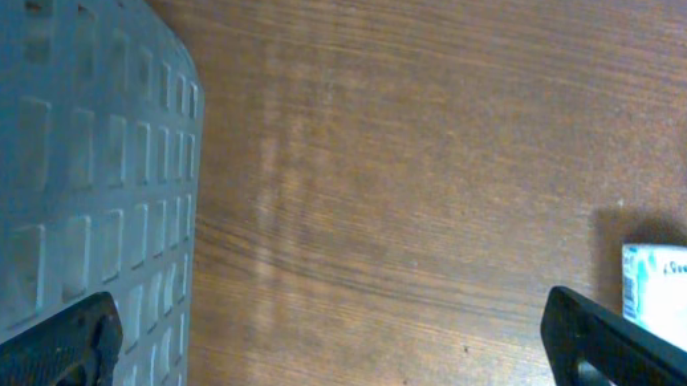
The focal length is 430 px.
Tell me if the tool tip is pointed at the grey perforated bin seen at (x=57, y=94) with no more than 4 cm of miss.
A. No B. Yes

A

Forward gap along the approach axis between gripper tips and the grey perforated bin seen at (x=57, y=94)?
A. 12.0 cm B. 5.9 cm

B

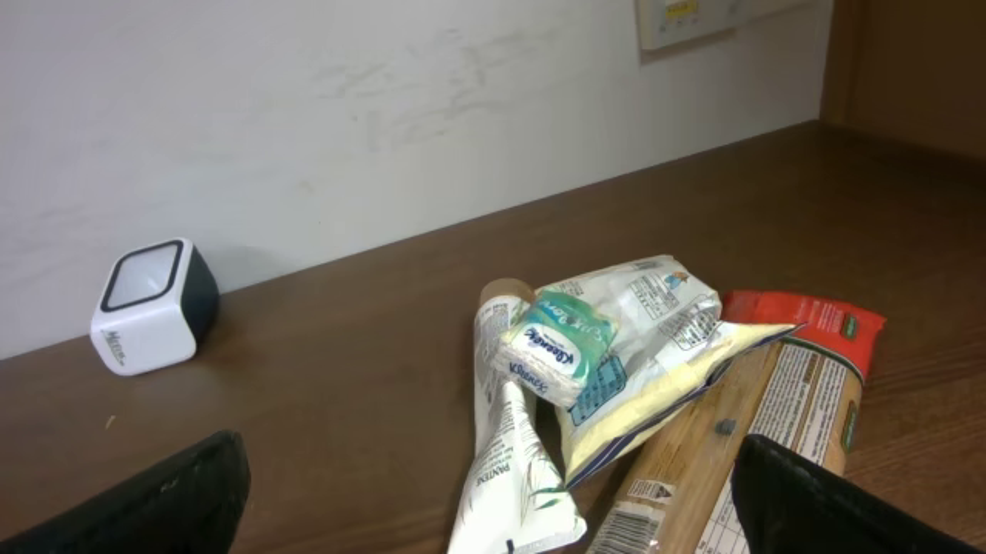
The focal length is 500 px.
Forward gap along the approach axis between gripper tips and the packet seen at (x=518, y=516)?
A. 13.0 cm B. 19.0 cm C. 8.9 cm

C

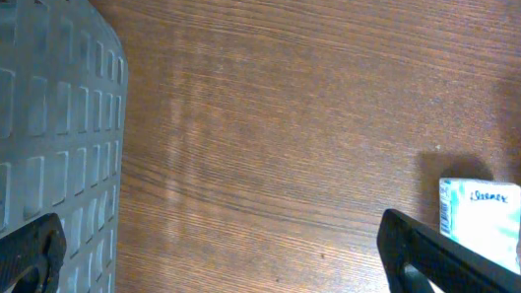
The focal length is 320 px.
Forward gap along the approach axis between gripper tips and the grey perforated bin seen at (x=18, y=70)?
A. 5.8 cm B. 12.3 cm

A

